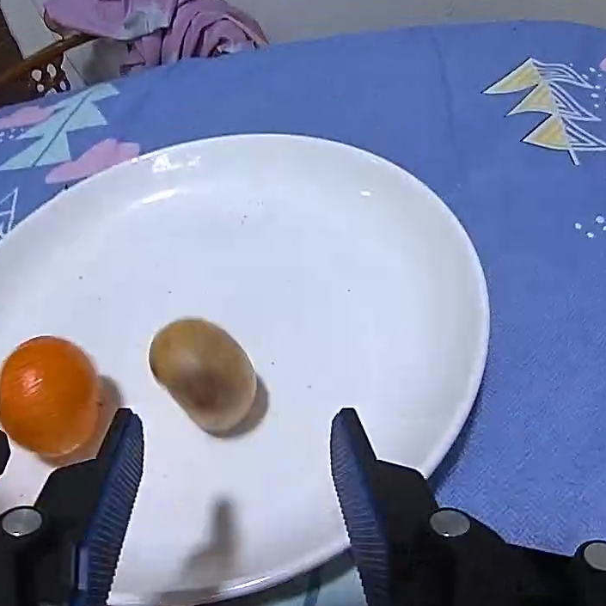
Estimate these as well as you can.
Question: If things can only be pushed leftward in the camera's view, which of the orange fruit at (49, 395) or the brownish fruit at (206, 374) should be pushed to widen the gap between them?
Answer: The orange fruit.

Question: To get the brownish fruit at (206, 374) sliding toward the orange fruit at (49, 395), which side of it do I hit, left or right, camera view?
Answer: Right.

